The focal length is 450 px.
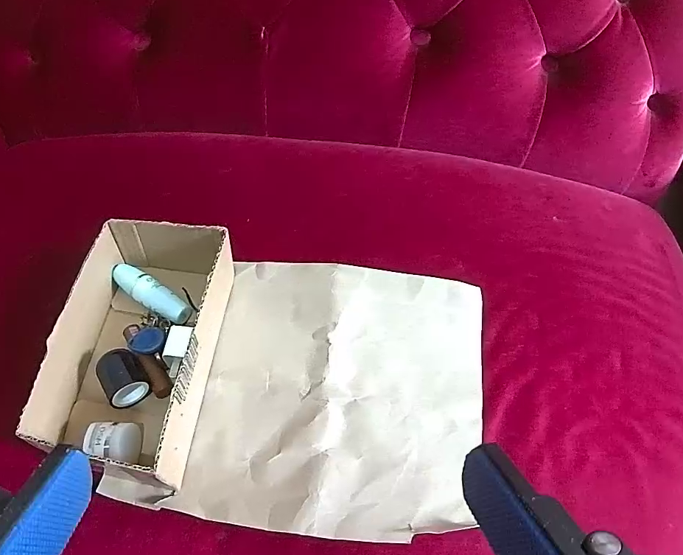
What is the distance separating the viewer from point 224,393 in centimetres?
36.8

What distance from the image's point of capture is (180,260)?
40.8cm

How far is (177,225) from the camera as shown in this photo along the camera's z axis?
37.4 centimetres

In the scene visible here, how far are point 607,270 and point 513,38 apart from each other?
0.29 m

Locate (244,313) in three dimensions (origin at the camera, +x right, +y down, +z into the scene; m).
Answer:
(-0.089, 0.033, 0.413)

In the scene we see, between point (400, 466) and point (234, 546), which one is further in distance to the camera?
point (400, 466)

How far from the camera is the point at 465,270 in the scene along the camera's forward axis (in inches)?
17.98

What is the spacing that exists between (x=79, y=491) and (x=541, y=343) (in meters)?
0.42

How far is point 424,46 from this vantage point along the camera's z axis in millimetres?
490

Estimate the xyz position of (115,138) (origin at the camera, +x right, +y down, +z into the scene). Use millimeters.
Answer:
(-306, -200, 560)

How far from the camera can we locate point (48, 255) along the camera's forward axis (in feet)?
1.44

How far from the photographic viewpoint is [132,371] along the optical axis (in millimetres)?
335

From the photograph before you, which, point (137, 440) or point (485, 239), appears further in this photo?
point (485, 239)

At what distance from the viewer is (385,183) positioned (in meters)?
0.52

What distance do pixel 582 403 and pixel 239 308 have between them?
34.6 cm

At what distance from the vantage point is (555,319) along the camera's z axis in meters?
0.44

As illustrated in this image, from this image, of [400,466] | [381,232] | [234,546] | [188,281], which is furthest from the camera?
[381,232]

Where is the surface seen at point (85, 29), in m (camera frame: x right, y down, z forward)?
(-0.321, -0.341, 0.472)

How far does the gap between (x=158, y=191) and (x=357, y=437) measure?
0.35 metres

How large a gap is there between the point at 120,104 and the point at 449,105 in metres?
0.44

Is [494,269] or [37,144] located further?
[37,144]

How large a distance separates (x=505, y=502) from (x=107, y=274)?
40.7cm

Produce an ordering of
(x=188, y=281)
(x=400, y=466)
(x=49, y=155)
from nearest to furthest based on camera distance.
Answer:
(x=400, y=466)
(x=188, y=281)
(x=49, y=155)
